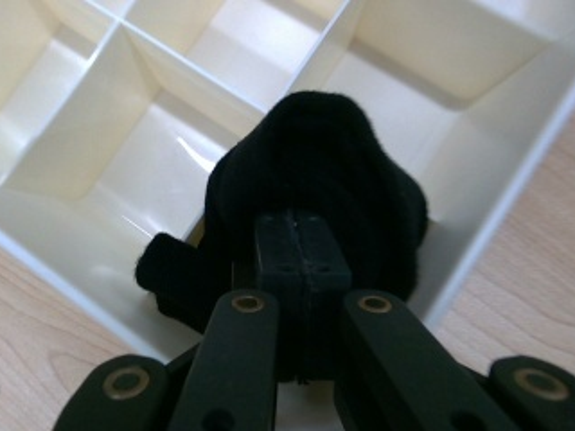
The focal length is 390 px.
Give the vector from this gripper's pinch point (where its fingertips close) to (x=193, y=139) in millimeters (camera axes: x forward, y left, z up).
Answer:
(50, 39, 39)

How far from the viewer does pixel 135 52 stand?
133 millimetres

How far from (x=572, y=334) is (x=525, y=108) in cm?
10.1

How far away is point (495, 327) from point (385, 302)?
0.362 ft

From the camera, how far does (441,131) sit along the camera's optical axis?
0.165 metres

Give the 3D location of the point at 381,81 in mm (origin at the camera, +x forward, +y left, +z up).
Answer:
(167, -39, 56)

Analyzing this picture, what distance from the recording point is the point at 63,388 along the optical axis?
0.152 meters

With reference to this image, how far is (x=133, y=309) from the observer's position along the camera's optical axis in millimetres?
96

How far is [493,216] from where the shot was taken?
0.278 ft

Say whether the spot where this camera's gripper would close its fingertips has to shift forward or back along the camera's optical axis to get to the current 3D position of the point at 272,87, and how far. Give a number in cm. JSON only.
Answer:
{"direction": "forward", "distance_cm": 5.3}

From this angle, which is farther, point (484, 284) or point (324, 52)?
point (484, 284)

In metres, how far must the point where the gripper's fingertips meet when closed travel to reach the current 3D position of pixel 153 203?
0.073

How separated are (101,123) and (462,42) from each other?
0.130 meters

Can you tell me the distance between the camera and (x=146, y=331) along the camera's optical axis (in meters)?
0.088

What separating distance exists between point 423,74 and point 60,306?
0.179 meters

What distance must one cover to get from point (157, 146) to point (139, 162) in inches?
0.40

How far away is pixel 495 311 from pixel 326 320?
0.361 feet

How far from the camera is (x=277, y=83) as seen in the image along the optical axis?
16.6 centimetres

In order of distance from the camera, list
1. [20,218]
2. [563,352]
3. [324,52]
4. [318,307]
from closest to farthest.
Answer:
[318,307], [20,218], [324,52], [563,352]

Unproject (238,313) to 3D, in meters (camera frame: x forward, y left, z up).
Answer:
(0.067, 0.009, -0.017)

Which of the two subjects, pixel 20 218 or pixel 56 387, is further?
pixel 56 387

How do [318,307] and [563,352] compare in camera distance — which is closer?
[318,307]

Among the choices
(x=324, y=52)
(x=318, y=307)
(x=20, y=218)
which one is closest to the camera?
(x=318, y=307)

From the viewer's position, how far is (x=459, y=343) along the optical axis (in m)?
0.158

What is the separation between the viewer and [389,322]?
67 millimetres

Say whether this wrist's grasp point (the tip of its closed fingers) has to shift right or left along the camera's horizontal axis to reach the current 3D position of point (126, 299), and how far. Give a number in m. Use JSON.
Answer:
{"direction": "left", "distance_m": 0.041}

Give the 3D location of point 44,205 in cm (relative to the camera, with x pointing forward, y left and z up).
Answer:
(12.3, 8.1, 0.3)
